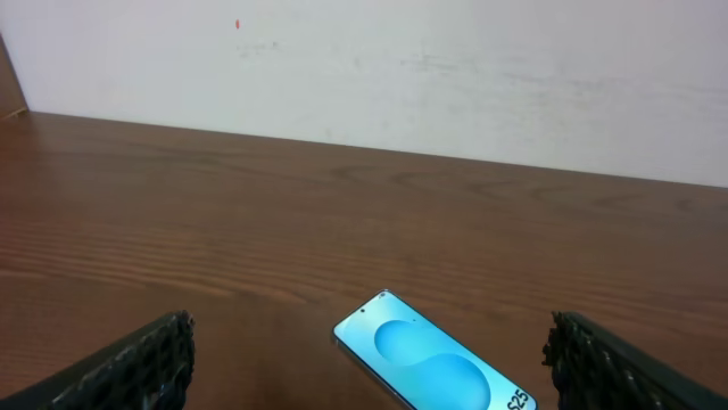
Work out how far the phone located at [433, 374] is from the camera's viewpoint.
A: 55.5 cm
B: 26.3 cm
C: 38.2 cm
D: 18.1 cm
B
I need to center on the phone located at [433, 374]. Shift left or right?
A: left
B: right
B
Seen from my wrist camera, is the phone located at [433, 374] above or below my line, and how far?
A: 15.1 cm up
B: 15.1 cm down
B
